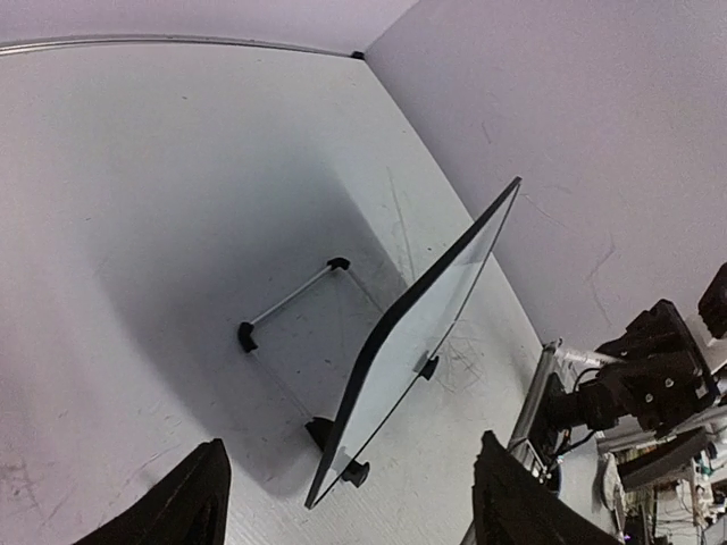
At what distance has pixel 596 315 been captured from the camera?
0.664 meters

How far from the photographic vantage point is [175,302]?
28.5cm

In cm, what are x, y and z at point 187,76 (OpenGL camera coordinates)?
(-19.6, 22.3, -39.1)

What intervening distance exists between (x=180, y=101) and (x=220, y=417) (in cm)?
32.4

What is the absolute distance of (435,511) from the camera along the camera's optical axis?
14.19 inches

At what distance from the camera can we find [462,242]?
21.0cm

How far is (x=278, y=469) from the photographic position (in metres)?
0.280

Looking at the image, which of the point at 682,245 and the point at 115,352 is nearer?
the point at 115,352

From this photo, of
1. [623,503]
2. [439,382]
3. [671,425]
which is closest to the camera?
[671,425]

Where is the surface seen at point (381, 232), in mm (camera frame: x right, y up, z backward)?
(36, 44, -504)

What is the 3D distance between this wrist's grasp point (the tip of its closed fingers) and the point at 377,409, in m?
0.158

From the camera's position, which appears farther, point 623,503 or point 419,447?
point 623,503

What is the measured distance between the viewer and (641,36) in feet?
1.489

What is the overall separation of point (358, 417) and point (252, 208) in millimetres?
255

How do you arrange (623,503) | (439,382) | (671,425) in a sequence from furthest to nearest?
(623,503), (439,382), (671,425)

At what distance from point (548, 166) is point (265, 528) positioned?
696mm

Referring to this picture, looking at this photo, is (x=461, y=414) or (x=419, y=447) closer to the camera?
(x=419, y=447)

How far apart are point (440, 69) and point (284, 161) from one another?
1.458ft

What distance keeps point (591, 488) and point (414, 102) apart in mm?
905

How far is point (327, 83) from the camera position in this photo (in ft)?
1.916

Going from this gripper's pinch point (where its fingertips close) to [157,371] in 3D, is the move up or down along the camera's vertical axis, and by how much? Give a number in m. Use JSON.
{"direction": "down", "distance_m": 0.026}

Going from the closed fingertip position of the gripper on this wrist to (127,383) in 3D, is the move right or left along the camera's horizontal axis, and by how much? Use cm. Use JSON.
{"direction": "left", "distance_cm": 16.1}

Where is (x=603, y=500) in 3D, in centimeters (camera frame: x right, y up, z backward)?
(56.0, -52.5, -63.0)

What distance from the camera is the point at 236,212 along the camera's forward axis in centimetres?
36.3

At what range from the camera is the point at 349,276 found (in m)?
0.430

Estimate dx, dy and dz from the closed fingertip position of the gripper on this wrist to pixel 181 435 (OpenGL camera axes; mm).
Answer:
(-125, -71, -150)

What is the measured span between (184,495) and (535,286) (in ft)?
2.493
